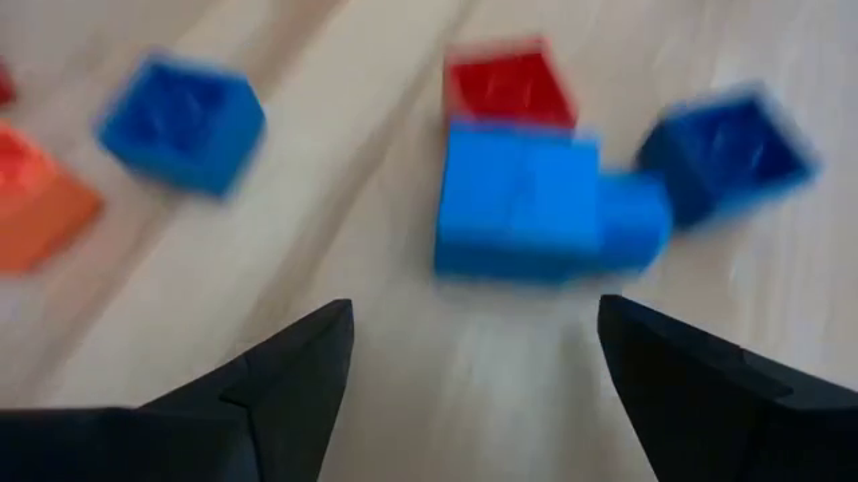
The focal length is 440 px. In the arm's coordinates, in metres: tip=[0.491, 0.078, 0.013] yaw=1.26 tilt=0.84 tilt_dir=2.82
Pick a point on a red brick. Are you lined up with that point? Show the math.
Red brick: pixel (507, 82)
Spot straight below the gripper: (467, 330)
Error right in the picture: about 0.012 m
Error up in the picture: about 0.070 m
Picture right, in the arm's axes = (cos(yaw), sin(yaw)) = (cos(1.26), sin(1.26)) = (0.306, 0.952)
Picture up, in the arm's axes = (-sin(yaw), cos(yaw)) = (-0.952, 0.306)
Move = error right * picture right + error up * picture up = 0.012 * (0.306, 0.952) + 0.070 * (-0.952, 0.306) = (-0.063, 0.033) m
Target = tip + move = (0.491, 0.078) + (-0.063, 0.033) = (0.428, 0.111) m
Distance to move = sqrt((-0.063)^2 + 0.033^2) = 0.071 m
Lined up (within 0.02 m)? 0.071 >= 0.02, so no
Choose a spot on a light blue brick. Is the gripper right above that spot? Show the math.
Light blue brick: pixel (516, 201)
Spot straight below the gripper: (467, 330)
Error right in the picture: about 0.010 m
Error up in the picture: about 0.024 m
Picture right, in the arm's axes = (cos(yaw), sin(yaw)) = (cos(1.26), sin(1.26)) = (0.306, 0.952)
Picture up, in the arm's axes = (-sin(yaw), cos(yaw)) = (-0.952, 0.306)
Move = error right * picture right + error up * picture up = 0.010 * (0.306, 0.952) + 0.024 * (-0.952, 0.306) = (-0.020, 0.017) m
Target = tip + move = (0.491, 0.078) + (-0.020, 0.017) = (0.471, 0.095) m
Distance to move = sqrt((-0.020)^2 + 0.017^2) = 0.026 m
Lined up (within 0.02 m)? 0.026 >= 0.02, so no
